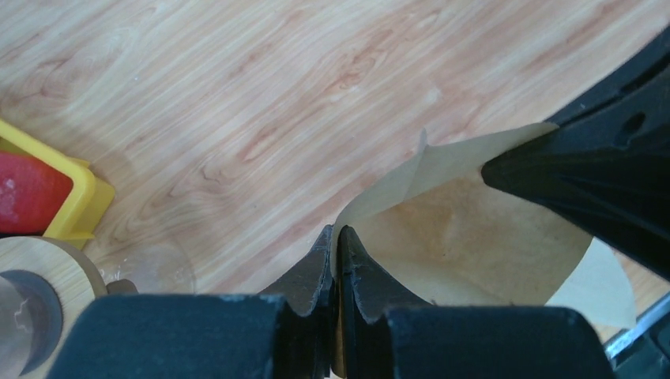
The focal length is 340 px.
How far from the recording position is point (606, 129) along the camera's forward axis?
86mm

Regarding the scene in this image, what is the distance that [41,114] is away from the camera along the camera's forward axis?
0.359m

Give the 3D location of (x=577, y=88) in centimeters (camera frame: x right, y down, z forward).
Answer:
(24.5, -10.8, 35.0)

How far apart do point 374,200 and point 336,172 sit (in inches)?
8.40

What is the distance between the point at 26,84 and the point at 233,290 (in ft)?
1.034

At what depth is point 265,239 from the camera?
0.342m

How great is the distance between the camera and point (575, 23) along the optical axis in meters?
0.357

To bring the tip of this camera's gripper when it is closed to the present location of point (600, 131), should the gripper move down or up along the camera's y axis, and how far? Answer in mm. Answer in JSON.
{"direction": "up", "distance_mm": 34}

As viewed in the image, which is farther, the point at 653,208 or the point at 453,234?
the point at 453,234

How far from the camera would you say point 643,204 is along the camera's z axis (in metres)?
0.100

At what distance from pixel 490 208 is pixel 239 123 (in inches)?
10.83

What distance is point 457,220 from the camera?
157mm

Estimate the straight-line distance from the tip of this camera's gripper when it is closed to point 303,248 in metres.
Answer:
0.198

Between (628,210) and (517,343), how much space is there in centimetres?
10.2

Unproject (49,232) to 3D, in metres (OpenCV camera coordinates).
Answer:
(-0.246, 0.034, 0.284)

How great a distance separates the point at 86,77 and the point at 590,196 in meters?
0.452

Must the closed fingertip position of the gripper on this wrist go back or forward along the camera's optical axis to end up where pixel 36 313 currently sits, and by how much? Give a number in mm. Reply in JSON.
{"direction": "forward", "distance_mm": 44}

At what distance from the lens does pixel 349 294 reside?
0.262 feet

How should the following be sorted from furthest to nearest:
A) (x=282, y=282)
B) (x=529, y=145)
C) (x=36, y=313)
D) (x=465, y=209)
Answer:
(x=36, y=313) > (x=465, y=209) > (x=529, y=145) > (x=282, y=282)

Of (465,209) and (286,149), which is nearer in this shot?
(465,209)

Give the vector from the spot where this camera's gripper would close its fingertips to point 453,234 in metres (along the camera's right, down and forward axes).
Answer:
(0.053, 0.002, 0.009)

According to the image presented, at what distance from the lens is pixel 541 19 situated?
1.173ft

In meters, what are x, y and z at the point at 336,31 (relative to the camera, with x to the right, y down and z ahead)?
(-0.005, -0.171, 0.361)

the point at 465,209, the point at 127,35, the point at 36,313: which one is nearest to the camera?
the point at 465,209

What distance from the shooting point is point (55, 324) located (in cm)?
19.4

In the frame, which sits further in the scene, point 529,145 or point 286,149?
point 286,149

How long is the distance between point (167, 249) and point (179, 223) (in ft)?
0.094
